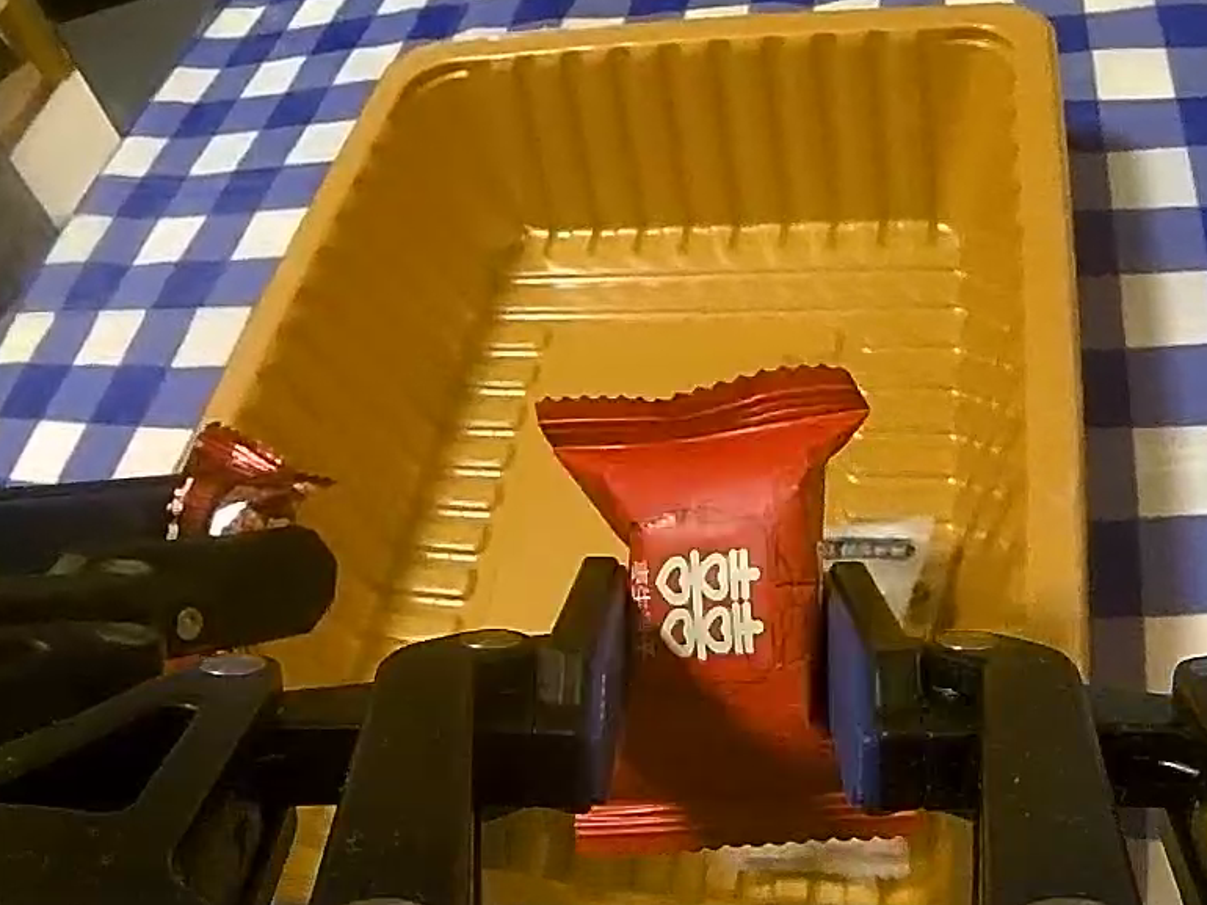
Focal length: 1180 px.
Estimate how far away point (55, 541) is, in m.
0.179
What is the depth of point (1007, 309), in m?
0.281
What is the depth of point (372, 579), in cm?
31.5
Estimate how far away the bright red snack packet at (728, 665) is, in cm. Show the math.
Actual span ≈ 5.6 cm
Opposite edges: (703, 389), (745, 842)
Apparent span = √((745 − 703)² + (842 − 389)²) = 455 px
Distance = focal length × actual span ÷ apparent span = 1180 × 5.6 ÷ 455 = 14.5 cm
